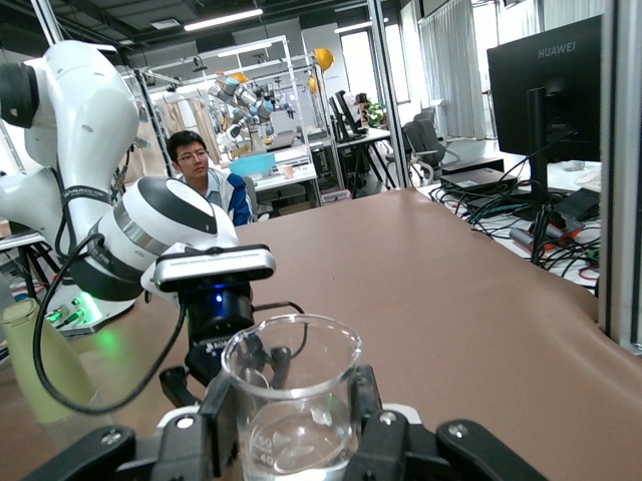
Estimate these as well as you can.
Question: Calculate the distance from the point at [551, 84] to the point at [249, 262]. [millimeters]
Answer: 974 millimeters.

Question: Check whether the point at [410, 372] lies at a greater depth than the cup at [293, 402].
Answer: Yes.

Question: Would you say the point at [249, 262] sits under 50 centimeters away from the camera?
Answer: Yes.

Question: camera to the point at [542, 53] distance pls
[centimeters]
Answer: 95.1 centimeters.

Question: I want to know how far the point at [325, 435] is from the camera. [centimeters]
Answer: 13.4 centimeters.

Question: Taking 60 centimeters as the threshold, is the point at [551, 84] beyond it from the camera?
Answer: Yes.

